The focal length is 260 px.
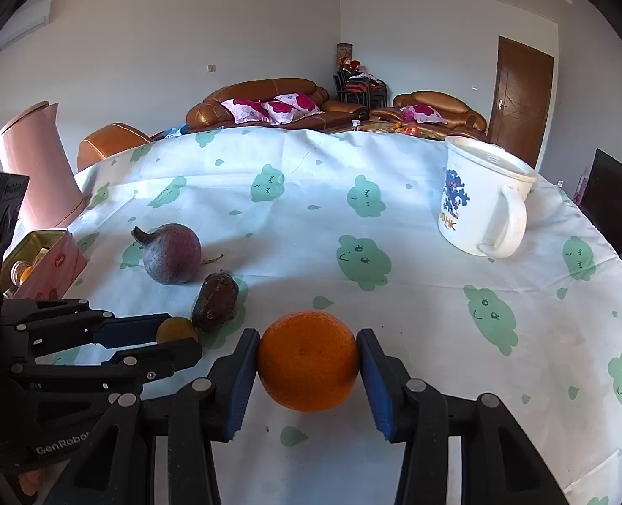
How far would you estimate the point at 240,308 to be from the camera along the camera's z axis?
175mm

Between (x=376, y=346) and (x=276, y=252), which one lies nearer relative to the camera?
(x=376, y=346)

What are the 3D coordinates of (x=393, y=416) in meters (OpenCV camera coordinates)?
(0.025, 0.048, 0.062)

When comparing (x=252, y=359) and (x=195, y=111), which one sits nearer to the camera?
(x=252, y=359)

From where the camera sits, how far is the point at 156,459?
0.088 m

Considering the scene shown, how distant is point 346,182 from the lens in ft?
1.011

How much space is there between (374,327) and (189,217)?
232 mm

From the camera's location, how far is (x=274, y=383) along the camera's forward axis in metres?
0.095

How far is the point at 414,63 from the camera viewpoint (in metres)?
2.947

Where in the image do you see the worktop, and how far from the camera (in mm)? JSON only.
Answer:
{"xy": [388, 273], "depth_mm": 201}

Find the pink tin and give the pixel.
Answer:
(50, 256)

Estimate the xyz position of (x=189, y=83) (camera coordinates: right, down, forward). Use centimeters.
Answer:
(-124.9, -179.2, 207.5)

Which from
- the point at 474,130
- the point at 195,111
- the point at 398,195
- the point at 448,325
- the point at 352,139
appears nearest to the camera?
the point at 448,325

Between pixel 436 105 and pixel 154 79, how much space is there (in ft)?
11.037

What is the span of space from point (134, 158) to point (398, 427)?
0.493 meters

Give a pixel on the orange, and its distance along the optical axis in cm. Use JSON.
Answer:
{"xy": [309, 359], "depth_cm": 9.6}

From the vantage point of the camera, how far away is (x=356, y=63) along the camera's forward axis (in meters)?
3.306

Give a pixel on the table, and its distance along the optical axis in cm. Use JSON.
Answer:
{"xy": [409, 298], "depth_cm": 17.9}

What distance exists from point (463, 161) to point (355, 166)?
14.6 cm

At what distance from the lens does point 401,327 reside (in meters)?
0.160

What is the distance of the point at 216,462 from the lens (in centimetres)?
9.3
